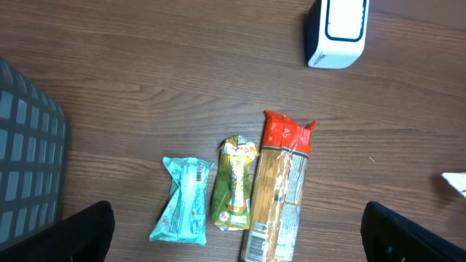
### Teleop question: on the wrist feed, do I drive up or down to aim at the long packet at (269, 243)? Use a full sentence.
To line up on the long packet at (269, 243), the camera view shows the gripper should go down.

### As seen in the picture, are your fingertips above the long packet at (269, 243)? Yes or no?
Yes.

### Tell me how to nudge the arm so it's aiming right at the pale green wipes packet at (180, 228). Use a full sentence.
To aim the arm at the pale green wipes packet at (180, 228), jog it 7.7 cm left and 20.2 cm down.

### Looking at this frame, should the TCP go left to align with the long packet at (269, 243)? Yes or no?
no

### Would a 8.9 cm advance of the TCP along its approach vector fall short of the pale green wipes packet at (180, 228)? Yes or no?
yes

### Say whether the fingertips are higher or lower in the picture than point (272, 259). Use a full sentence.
In the picture, the fingertips appear higher than point (272, 259).

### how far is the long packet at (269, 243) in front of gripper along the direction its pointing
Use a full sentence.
The forward distance from the fingertips along the tool axis to the long packet at (269, 243) is 16.9 cm.

